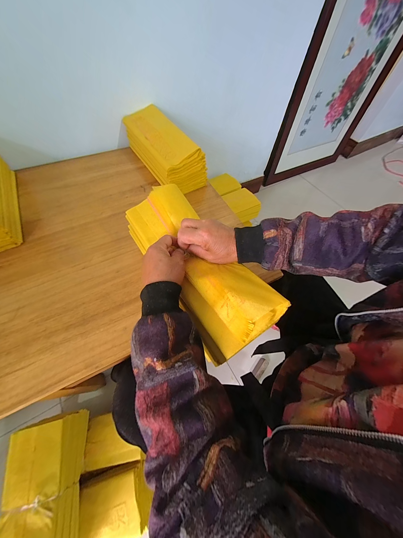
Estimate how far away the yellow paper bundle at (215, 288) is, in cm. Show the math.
Opposite edges: (129, 208), (255, 338)
Actual span ≈ 30.6 cm
Span in the image = √((255 − 129)² + (338 − 208)²) = 181 px
Focal length ≈ 190 px
Depth = focal length × actual span / span in the image = 190 × 30.6 / 181 = 32.1 cm
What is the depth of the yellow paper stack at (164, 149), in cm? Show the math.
Opposite edges: (135, 112), (198, 189)
Actual span ≈ 31.2 cm
Span in the image = √((198 − 135)² + (189 − 112)²) = 99 px
Depth = focal length × actual span / span in the image = 190 × 31.2 / 99 = 59.9 cm
